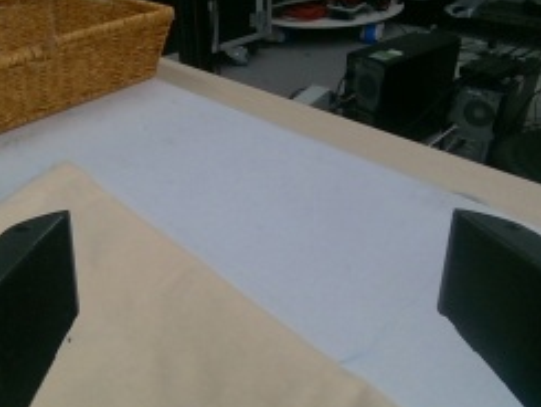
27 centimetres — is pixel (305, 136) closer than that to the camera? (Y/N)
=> N.
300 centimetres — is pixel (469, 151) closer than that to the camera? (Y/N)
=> Y.
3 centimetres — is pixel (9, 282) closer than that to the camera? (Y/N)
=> N.
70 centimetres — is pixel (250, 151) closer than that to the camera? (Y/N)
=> Y.
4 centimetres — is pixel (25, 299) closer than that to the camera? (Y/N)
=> N.
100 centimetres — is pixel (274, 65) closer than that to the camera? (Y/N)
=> N.
